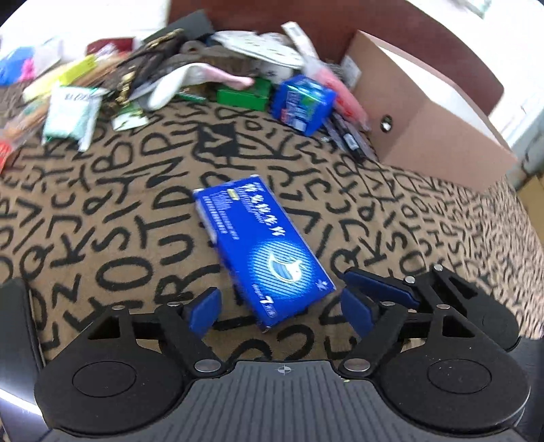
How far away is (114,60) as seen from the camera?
23.4 cm

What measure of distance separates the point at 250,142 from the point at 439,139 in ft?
0.825

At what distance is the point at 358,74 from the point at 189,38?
0.284 metres

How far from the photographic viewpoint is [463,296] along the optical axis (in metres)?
0.137

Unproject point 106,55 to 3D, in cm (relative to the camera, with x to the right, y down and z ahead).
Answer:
(-26.7, -26.7, 24.4)

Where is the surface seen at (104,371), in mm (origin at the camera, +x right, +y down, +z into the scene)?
(-49, 39, 49)

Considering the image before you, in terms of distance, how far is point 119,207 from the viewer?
17.3cm

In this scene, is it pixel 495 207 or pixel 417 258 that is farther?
pixel 495 207

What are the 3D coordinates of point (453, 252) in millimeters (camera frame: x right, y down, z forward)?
(219, 27, 273)

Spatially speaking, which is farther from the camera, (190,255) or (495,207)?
(495,207)

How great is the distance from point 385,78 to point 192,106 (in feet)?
0.884

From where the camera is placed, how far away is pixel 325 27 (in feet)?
1.176

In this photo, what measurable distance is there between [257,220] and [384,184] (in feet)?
0.612

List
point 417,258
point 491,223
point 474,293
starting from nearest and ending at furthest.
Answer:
point 474,293 → point 417,258 → point 491,223

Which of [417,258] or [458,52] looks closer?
[417,258]

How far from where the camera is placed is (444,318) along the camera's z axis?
78mm

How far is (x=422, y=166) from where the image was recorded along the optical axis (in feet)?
1.090

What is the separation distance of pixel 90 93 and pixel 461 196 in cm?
55.2

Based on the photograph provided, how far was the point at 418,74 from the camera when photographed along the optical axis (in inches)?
17.06

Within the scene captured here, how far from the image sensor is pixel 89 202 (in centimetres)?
16.5

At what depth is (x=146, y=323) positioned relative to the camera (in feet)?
0.267

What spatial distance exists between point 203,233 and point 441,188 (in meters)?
0.367

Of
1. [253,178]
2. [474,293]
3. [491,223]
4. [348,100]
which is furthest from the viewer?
[491,223]
